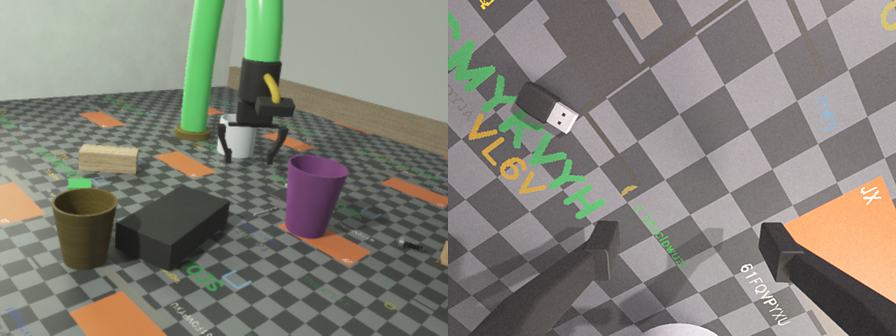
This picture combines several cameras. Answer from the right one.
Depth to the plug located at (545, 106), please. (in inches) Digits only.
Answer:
5.6
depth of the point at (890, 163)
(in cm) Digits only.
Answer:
15.9
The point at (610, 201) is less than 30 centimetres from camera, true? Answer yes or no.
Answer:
Yes
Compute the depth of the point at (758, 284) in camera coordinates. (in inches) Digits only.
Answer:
7.6
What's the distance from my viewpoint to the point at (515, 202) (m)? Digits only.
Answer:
0.173
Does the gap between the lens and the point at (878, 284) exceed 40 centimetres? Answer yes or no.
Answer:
No
